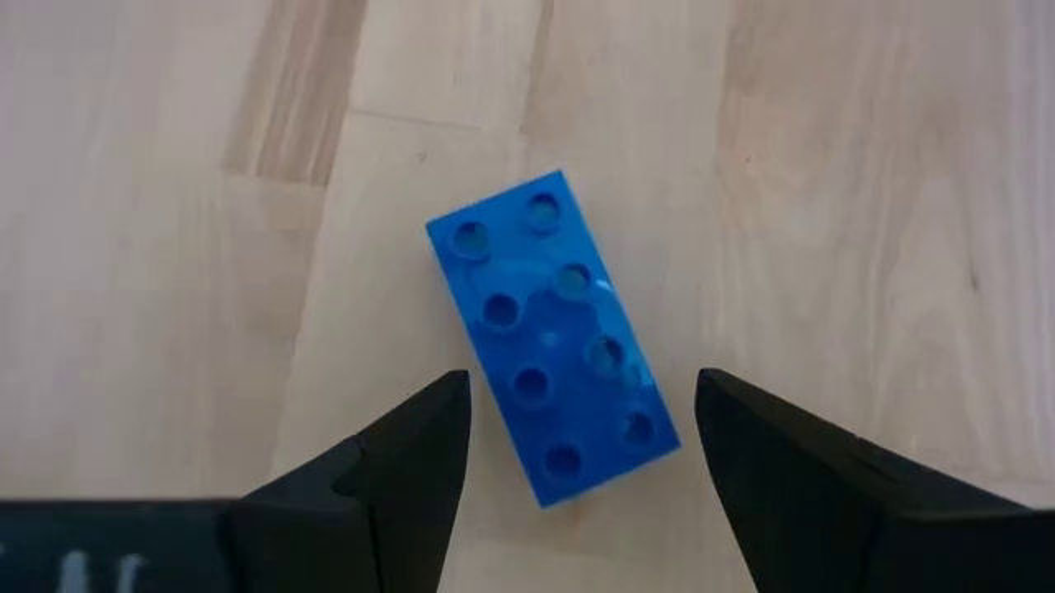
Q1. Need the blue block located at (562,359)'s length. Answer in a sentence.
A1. The longest visible dimension of the blue block located at (562,359) is 6.2 centimetres.

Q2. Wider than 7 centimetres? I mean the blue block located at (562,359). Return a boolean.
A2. false

